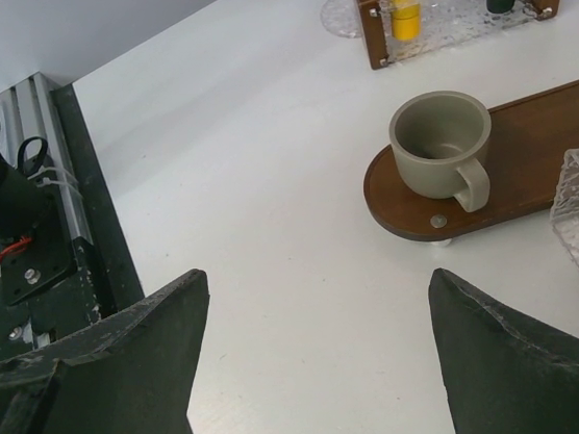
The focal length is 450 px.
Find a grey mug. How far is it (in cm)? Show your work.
Pixel: (442, 123)
Opposite edges: (439, 197), (441, 91)
Apparent span = √((441 − 439)² + (197 − 91)²) = 106 px
Real span ≈ 7.5 cm
Depth = focal length × real span / apparent span = 450 × 7.5 / 106 = 31.8 cm
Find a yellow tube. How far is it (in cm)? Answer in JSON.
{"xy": [407, 13], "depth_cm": 43.6}
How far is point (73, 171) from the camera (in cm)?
52.0
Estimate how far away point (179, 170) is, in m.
0.463
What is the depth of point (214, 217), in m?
0.415
